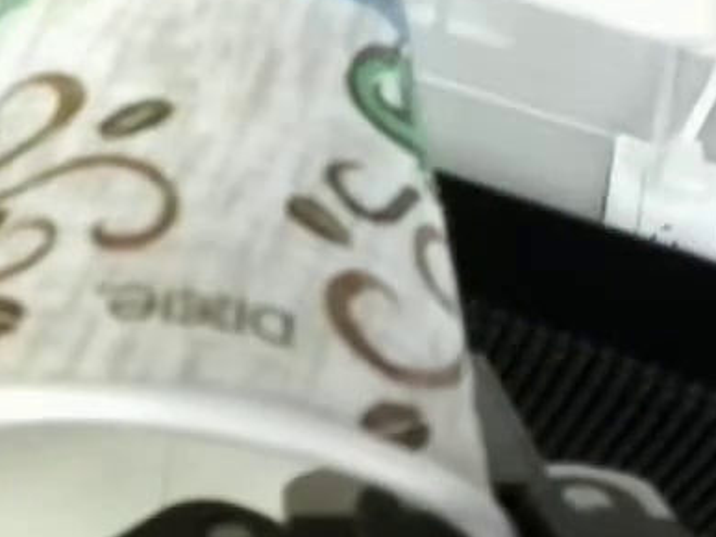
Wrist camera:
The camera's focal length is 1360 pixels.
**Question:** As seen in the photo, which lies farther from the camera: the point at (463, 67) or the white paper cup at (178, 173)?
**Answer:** point at (463, 67)

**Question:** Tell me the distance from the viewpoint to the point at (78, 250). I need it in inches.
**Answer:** 4.8

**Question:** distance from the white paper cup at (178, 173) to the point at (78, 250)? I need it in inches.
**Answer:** 0.6

